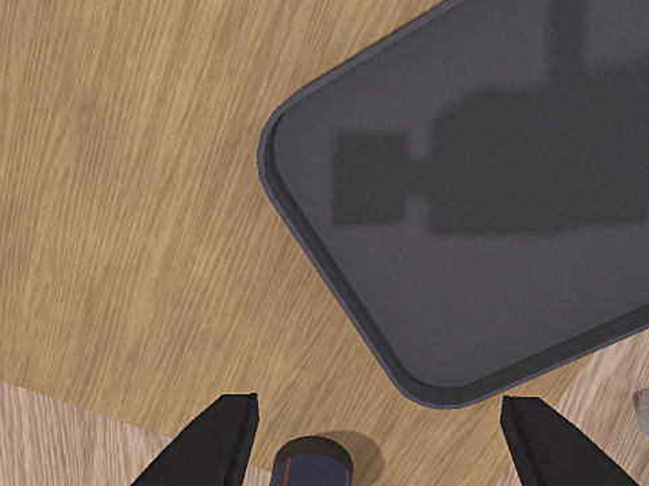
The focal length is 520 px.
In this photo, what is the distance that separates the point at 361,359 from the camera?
0.308m

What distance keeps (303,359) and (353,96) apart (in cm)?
15.5

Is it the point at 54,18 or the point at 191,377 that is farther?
the point at 191,377

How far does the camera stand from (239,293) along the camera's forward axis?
296 mm

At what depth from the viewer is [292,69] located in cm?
24.8

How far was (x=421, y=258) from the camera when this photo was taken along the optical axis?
0.910 ft

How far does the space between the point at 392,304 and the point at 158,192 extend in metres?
0.138

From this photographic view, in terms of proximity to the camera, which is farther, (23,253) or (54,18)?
(23,253)

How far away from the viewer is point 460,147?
0.831ft

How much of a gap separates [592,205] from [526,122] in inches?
2.28

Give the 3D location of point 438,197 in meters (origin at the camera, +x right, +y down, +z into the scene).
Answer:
(0.058, -0.023, 0.264)

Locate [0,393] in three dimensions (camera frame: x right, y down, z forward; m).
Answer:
(-0.199, 0.093, 0.335)

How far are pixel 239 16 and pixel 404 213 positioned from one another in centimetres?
12.2

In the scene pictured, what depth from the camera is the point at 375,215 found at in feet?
0.885

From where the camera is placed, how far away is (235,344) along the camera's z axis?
0.309m

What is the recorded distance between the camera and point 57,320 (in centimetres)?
31.0
